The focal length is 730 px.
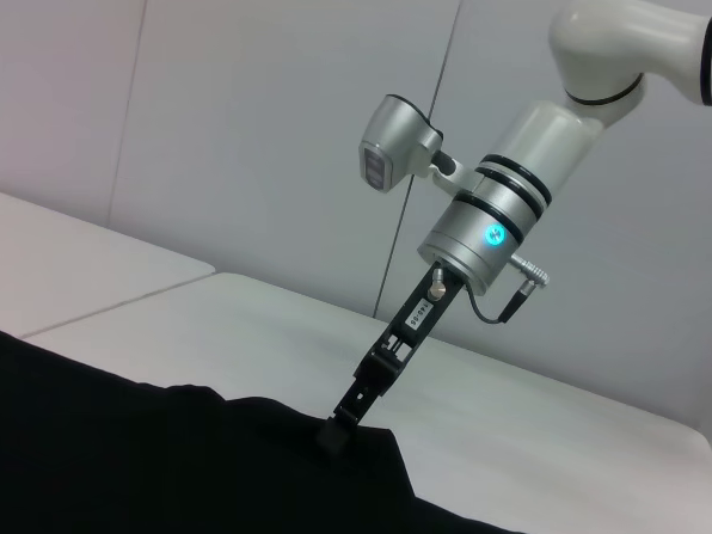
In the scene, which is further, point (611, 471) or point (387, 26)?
point (387, 26)

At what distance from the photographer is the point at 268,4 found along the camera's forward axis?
824 mm

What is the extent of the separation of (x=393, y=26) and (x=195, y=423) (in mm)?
504

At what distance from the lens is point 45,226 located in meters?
0.855

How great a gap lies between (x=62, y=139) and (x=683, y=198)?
728mm

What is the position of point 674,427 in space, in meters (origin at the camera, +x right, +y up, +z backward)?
(0.325, -0.164, -0.752)

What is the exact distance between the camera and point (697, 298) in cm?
77.8

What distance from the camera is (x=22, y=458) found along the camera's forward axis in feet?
1.330

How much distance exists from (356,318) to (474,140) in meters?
0.238

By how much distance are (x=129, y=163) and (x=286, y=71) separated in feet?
0.761

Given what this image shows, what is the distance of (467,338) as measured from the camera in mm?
842

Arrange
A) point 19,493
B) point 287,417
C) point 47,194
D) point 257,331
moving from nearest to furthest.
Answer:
point 19,493
point 287,417
point 257,331
point 47,194

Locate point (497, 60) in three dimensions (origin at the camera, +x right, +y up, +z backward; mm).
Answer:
(150, 219, -780)

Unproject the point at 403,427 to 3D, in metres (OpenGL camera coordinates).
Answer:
(0.038, -0.128, -0.579)

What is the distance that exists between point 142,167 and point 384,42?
13.12 inches

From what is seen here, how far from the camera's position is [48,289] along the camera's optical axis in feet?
2.187

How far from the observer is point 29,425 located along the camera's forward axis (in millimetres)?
439

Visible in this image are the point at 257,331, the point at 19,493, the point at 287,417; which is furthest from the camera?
the point at 257,331

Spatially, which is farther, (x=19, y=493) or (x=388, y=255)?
(x=388, y=255)

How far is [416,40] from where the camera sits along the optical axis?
2.606 ft

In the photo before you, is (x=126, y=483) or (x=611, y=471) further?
(x=611, y=471)

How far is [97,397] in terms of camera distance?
0.492 m

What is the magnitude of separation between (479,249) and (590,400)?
36.9 centimetres
